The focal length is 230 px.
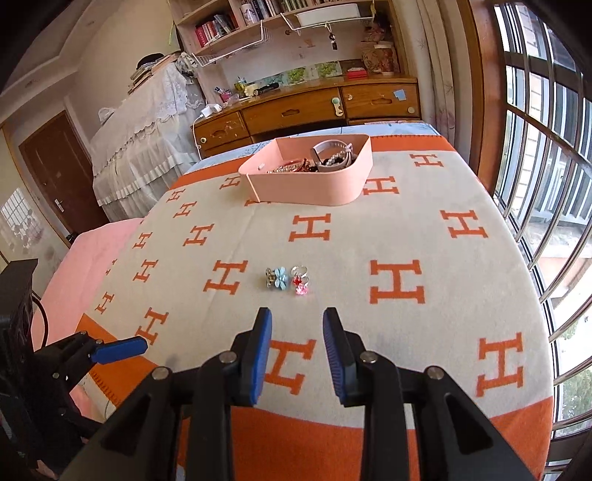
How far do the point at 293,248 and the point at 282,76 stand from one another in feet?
4.923

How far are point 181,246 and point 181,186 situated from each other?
0.276m

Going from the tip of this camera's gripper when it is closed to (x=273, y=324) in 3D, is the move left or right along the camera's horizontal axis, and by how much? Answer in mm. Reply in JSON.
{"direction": "left", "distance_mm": 20}

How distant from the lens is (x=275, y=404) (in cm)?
13.8

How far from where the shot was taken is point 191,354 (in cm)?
18.4

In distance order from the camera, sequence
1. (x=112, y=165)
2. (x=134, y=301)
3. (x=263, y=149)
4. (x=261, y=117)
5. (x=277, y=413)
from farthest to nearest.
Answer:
1. (x=112, y=165)
2. (x=261, y=117)
3. (x=263, y=149)
4. (x=134, y=301)
5. (x=277, y=413)

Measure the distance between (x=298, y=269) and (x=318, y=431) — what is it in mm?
146

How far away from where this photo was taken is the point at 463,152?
0.678 meters

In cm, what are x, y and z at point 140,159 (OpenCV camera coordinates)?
(-106.2, -64.9, 116.8)

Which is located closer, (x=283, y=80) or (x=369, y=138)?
(x=369, y=138)

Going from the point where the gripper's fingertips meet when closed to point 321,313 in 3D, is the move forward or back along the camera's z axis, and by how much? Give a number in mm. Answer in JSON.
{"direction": "forward", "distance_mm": 50}

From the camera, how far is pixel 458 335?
0.129 meters

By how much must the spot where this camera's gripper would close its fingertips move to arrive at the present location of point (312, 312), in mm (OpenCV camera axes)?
(12, 11, 54)

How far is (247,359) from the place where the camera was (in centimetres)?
7.9

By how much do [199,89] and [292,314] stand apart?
1573mm

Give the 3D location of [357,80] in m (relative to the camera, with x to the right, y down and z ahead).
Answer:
(0.256, -0.733, 0.714)

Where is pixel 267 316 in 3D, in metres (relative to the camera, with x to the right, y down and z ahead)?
(-0.015, 0.031, 0.111)

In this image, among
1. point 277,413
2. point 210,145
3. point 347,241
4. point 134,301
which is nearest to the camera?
point 277,413

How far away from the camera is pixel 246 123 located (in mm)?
985

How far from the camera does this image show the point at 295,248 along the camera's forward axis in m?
0.239

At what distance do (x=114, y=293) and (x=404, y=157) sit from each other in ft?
1.756

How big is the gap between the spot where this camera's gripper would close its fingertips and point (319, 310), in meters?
0.057

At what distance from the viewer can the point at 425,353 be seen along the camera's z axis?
0.131m

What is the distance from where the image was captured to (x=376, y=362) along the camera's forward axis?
7.4 centimetres

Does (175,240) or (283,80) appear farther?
(283,80)

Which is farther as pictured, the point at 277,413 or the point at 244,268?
the point at 244,268

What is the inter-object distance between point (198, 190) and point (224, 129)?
80.2 cm
